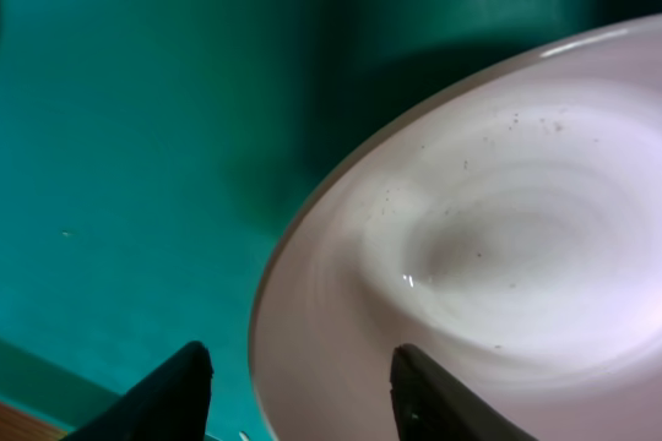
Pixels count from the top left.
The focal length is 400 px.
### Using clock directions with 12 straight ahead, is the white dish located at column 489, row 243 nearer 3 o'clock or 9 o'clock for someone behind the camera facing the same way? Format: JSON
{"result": "3 o'clock"}

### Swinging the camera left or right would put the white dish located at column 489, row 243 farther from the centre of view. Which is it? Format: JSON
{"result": "left"}

